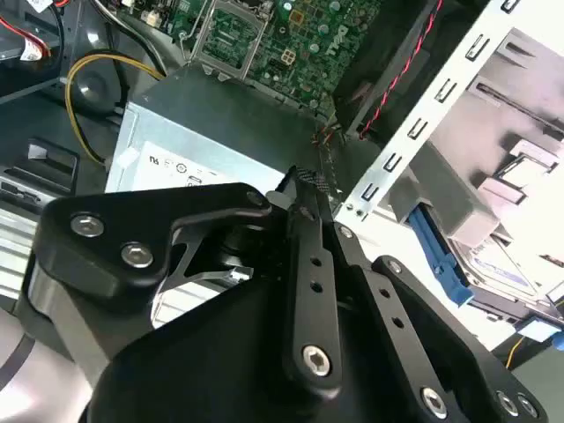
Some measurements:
The depth of the disk seen at (502, 265) is 32cm.
In camera coordinates, the power supply seen at (204, 132) has a depth of 21cm.
The distance from the power supply seen at (204, 132) to the disk seen at (502, 265) is 29cm.
